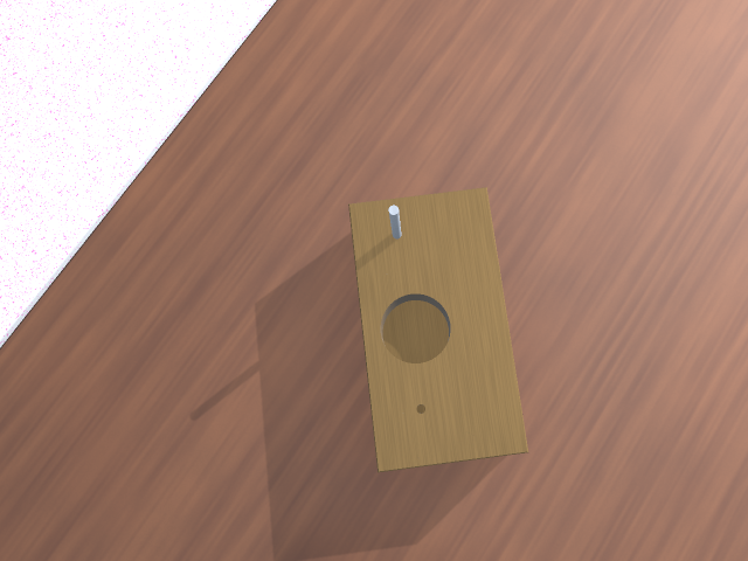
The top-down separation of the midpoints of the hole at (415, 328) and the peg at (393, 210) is 45 mm.
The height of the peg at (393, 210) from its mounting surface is 37 mm.
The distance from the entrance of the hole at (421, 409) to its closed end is 7 mm.
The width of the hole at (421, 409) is 4 mm.
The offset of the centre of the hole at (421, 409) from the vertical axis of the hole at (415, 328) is 36 mm.
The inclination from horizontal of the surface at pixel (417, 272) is 0 degrees.
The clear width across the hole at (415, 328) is 32 mm.
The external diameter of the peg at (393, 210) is 4 mm.
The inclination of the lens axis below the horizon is 78 degrees.
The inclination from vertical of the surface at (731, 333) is 90 degrees.
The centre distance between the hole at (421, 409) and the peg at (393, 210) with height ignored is 81 mm.
